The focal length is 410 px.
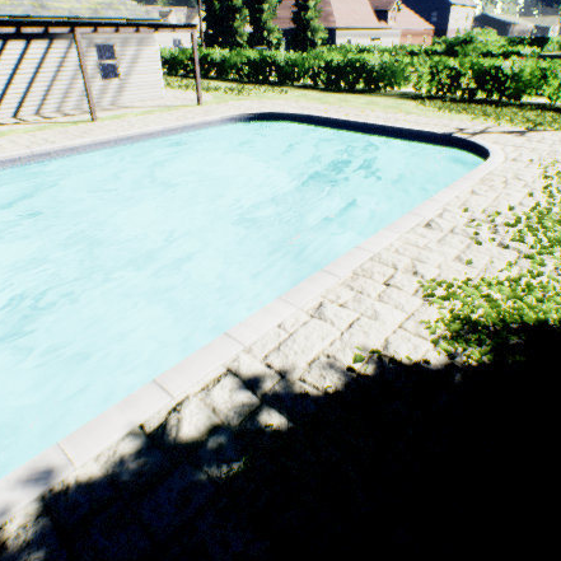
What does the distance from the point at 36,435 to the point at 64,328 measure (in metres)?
2.62

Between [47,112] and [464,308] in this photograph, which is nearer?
[464,308]

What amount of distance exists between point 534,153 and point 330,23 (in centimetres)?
4012

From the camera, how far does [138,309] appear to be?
8984mm

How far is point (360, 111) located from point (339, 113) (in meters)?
1.08

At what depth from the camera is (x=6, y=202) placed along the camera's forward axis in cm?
1098

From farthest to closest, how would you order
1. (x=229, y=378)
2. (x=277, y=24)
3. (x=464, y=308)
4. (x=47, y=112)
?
(x=277, y=24) > (x=47, y=112) > (x=464, y=308) > (x=229, y=378)

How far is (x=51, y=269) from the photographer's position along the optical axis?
34.3 feet

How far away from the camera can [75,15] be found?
1516 cm

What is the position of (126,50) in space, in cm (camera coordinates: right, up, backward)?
(-682, 1025, -1724)

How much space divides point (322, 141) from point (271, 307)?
12.2m

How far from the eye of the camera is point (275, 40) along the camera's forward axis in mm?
44393

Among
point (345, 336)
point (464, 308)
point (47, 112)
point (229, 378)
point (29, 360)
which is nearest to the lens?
point (229, 378)

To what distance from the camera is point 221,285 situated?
9.92 meters

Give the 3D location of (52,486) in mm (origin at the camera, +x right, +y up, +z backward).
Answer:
(-1569, -1403, -3026)

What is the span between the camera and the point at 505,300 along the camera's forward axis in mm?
4687

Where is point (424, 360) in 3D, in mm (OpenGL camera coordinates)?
(1365, -738, -3920)

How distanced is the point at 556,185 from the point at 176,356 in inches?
327

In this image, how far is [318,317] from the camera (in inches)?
180

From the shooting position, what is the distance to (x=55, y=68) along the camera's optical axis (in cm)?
1557

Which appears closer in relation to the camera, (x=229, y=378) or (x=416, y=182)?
(x=229, y=378)

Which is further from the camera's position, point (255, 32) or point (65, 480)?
point (255, 32)

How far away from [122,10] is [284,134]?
8985 millimetres
